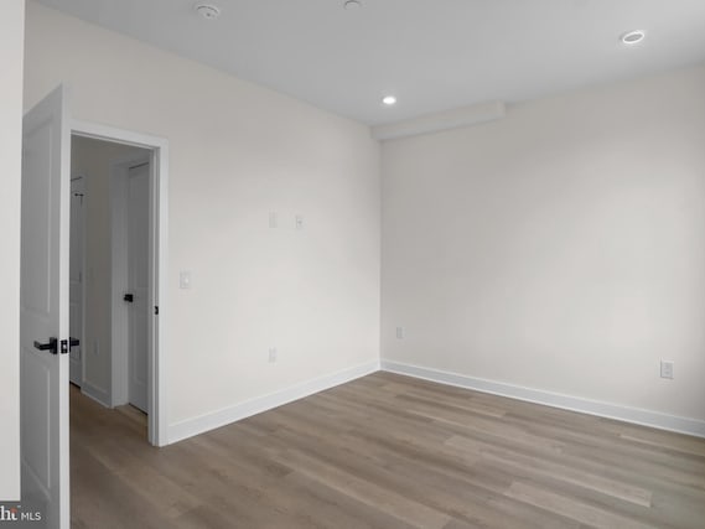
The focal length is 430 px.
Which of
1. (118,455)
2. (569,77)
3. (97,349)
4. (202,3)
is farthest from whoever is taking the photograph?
(97,349)

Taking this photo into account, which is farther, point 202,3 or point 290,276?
point 290,276

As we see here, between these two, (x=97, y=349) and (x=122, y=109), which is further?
(x=97, y=349)

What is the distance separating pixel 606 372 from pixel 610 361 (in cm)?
10

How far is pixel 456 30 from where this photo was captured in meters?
2.64

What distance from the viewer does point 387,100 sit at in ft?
12.8

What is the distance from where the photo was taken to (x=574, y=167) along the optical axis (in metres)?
3.58

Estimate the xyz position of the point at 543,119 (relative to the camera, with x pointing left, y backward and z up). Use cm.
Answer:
(-167, -374, 127)

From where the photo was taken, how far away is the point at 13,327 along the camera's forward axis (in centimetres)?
127

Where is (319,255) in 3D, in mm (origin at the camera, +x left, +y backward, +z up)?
(323, -4156, 85)

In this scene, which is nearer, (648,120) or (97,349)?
(648,120)

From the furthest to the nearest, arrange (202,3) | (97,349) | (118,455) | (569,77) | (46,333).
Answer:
(97,349)
(569,77)
(118,455)
(202,3)
(46,333)

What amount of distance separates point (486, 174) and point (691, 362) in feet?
7.24

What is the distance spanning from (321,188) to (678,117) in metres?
2.92

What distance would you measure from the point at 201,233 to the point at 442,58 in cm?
215

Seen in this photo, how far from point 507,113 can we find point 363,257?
6.56 ft

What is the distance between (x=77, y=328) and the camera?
13.9 feet

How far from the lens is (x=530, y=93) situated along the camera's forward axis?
12.0ft

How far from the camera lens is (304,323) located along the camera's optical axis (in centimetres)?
400

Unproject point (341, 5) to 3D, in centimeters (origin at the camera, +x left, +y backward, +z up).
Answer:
(6, -238, 144)

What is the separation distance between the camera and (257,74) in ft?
10.9

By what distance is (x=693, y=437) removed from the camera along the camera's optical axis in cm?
305

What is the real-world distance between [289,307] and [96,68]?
2232 mm
